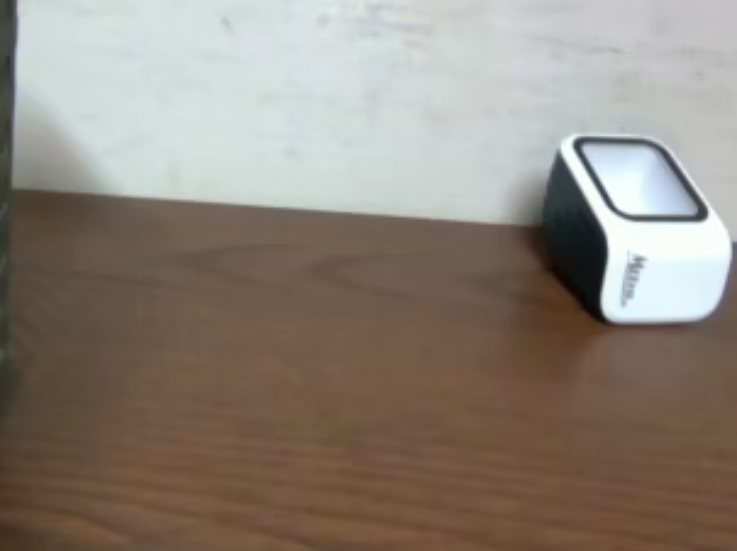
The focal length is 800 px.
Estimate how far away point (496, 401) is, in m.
0.42
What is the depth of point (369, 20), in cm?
55.2
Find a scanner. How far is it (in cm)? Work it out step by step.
Position in the image: (635, 230)
Opposite edges: (540, 230), (726, 230)
Size in pixels = 726 - 540 = 186 px
Physical size ~ 12.3 cm
Distance = focal length * physical size / size in pixels = 800 * 12.3 / 186 = 52.9 cm
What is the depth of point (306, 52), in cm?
56.4
